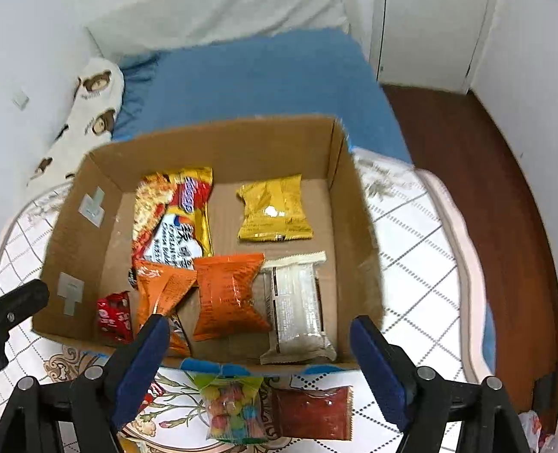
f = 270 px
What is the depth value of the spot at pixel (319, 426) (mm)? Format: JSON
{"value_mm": 231}
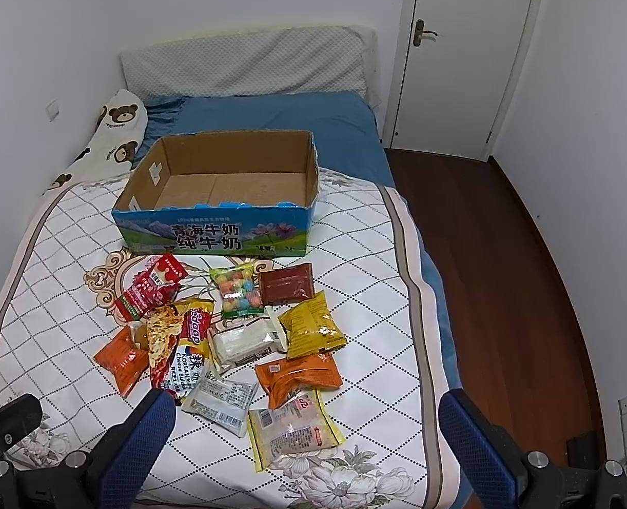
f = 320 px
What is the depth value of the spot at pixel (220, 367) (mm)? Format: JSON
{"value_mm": 449}
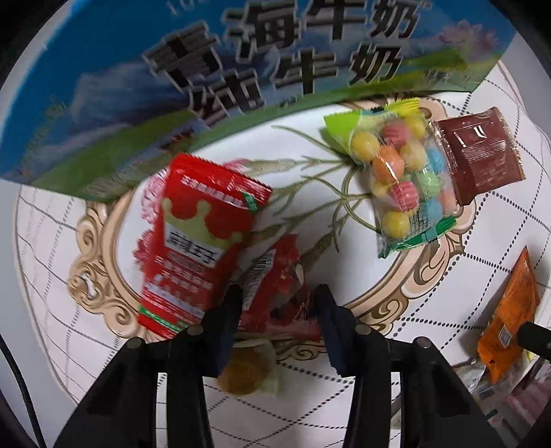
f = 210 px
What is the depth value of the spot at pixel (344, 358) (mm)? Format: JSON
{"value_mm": 61}
